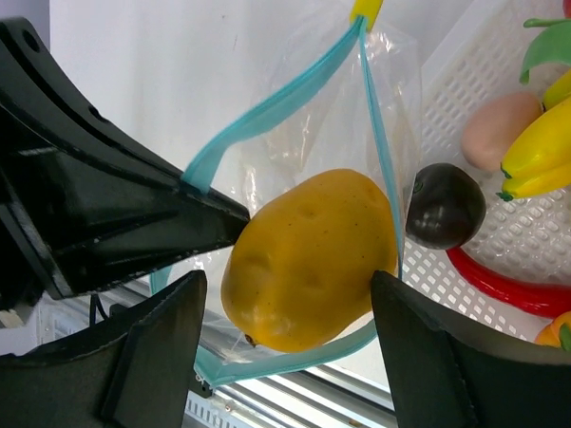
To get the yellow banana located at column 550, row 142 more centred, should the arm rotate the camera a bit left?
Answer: no
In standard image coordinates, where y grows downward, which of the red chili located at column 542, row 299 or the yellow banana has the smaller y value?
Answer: the yellow banana
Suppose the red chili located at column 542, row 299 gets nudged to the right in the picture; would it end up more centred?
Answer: no
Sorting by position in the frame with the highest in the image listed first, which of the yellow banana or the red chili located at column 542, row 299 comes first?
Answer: the yellow banana
